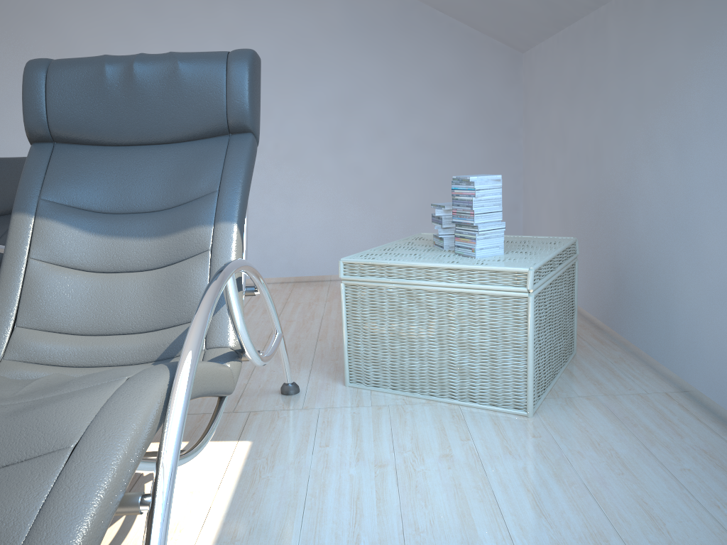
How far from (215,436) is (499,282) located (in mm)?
1073

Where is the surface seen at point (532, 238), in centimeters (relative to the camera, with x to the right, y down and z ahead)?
(72, -14, 267)

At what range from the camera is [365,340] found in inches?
94.6

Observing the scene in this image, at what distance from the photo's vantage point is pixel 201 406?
2340mm

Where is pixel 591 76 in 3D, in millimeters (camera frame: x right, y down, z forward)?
(1098, -944, 3039)

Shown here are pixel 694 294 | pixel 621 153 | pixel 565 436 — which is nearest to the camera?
pixel 565 436

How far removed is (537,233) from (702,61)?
2080 millimetres

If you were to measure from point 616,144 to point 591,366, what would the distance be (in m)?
0.99

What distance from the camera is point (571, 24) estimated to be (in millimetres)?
3278

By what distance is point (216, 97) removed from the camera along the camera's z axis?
1966mm

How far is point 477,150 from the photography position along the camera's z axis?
438cm

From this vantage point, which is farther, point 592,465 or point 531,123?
point 531,123

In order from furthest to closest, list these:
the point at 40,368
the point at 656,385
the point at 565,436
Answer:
1. the point at 656,385
2. the point at 565,436
3. the point at 40,368

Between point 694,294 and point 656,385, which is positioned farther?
point 656,385

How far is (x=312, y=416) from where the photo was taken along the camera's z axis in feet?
7.24

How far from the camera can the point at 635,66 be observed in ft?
8.36

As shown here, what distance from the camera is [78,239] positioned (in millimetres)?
1824

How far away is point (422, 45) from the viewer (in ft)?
13.9

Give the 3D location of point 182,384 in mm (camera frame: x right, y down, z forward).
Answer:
(-296, 184, 1028)

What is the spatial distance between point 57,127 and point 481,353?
5.13 feet

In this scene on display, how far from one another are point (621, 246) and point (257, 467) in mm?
1845

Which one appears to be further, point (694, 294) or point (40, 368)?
point (694, 294)

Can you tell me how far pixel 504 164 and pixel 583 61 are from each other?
4.29 feet
